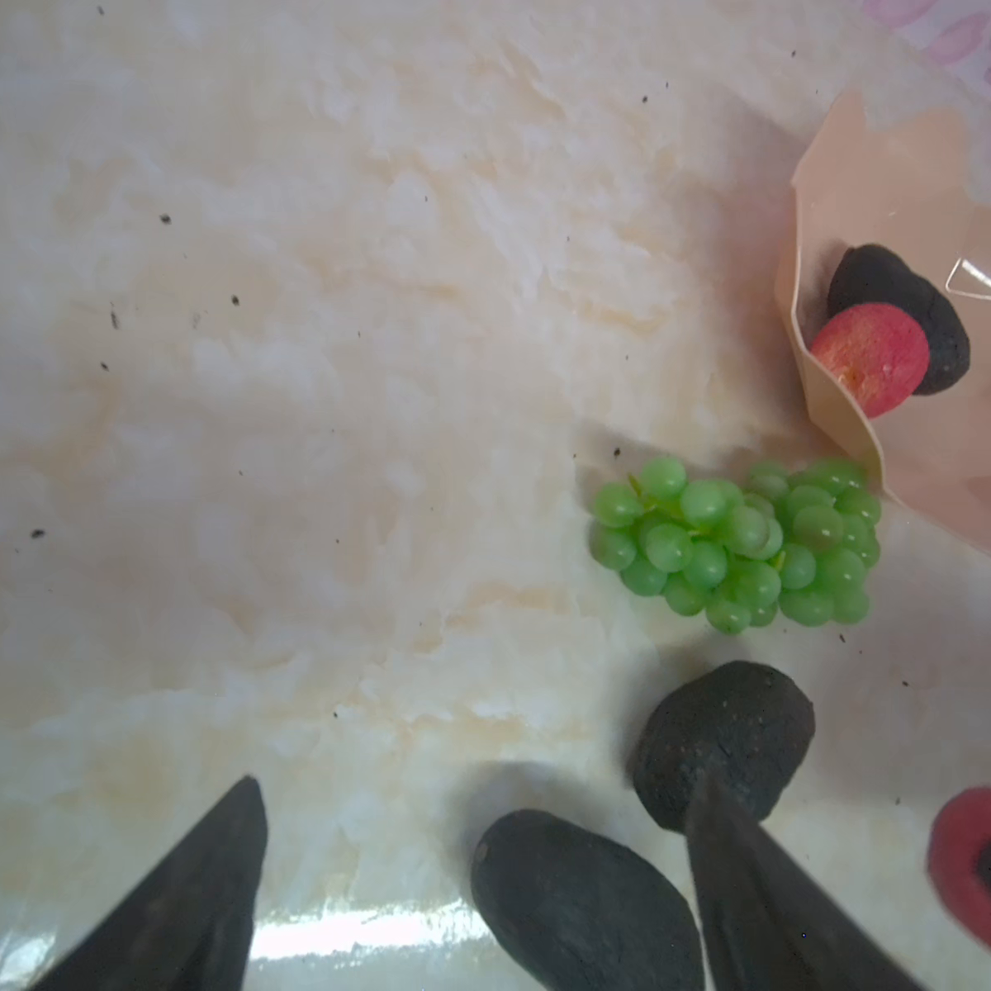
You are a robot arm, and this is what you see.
<question>If one arm comes in from the left edge of the photo and another from the right, which arm is nearer to the fruit bowl at [957, 456], left or right?</question>
<answer>right</answer>
<question>Camera's-eye view: which sideways move, right or left, would carry the gripper clear of the plain red fruit at [869, 345]?</question>
<answer>left</answer>
<question>Someone sharing the camera's viewpoint is told to glance toward the fruit bowl at [957, 456]. With 12 o'clock straight ahead, should they glance nearer 3 o'clock or 9 o'clock?</question>
<answer>3 o'clock</answer>
